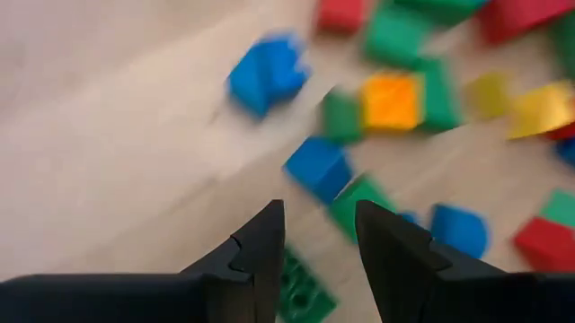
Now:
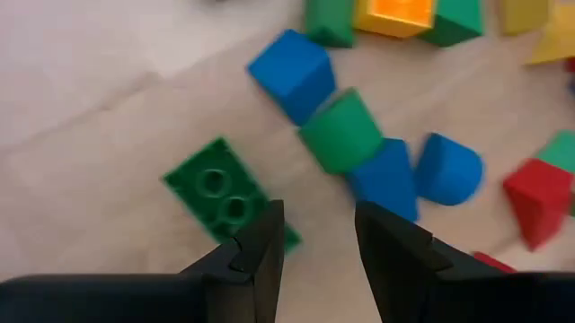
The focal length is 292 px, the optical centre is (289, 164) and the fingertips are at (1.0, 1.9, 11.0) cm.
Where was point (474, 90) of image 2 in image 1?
[468, 164]
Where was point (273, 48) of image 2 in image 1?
[301, 150]
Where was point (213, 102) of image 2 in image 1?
[259, 194]
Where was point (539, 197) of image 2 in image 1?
[548, 252]
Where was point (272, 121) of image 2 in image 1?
[305, 206]
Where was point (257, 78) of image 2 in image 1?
[292, 172]
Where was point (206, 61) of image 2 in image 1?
[252, 163]
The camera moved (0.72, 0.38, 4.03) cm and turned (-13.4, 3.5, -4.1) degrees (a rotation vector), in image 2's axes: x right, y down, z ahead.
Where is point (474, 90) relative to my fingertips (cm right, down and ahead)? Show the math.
Same point in image 1: (468, 164)
Lens distortion: small
Without the rotation = (468, 164) rotated by (13.4, -3.5, 4.1) degrees = (450, 108)
Disparity in x = 450 - 474 = -24 px
Pixels from centre = 450 - 289 = 161 px
Depth = (focal length * move right - pixels from centre * move ahead) / disparity = (292 * 0.72 - 161 * 4.03) / (-24) = (210.24 - 648.83) / (-24) = -438.59 / (-24) = 18.3 cm
Right of the camera = (x - centre x) * depth / focal length = (474 - 289) * 18.3 / 292 = 11.6 cm
Down from the camera = (y - centre y) * depth / focal length = (90 - 164) * 18.3 / 292 = -4.6 cm
From the fingertips = (right, down, depth) - fingertips = (11.6, -4.6, 18.3) - (1.0, 1.9, 11.0) = (10.6, -6.5, 7.3) cm
Between the fingers? no
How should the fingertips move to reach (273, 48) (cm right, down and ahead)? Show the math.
Same point in image 1: (301, 150)
Lens distortion: small
Without the rotation = (301, 150) rotated by (13.4, -3.5, 4.1) degrees = (287, 80)
Disparity in y = 80 - 48 = 32 px
Pixels from centre = 80 - 164 = -84 px
Depth = (focal length * move down - pixels from centre * move ahead) / disparity = (292 * 0.38 - (-84) * 4.03) / 32 = (110.96 - (-338.52)) / 32 = 449.48 / 32 = 14.0 cm
Right of the camera = (x - centre x) * depth / focal length = (273 - 289) * 14.0 / 292 = -0.8 cm
Down from the camera = (y - centre y) * depth / focal length = (48 - 164) * 14.0 / 292 = -5.6 cm
From the fingertips = (right, down, depth) - fingertips = (-0.8, -5.6, 14.0) - (1.0, 1.9, 11.0) = (-1.8, -7.5, 3.0) cm
Between the fingers? no
